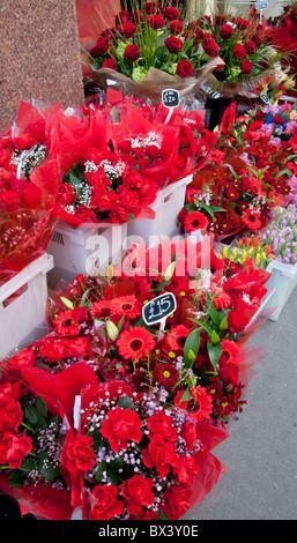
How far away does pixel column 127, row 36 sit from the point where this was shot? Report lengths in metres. 2.06m
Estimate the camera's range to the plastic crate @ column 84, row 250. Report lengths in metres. 1.49m
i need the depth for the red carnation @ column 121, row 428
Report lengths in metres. 1.06m
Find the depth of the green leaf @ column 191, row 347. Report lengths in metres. 1.25m
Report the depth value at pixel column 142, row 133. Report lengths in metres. 1.60m
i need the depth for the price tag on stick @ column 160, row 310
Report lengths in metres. 1.19m
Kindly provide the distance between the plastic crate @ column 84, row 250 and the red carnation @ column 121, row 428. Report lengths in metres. 0.57m
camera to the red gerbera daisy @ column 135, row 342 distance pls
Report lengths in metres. 1.24m
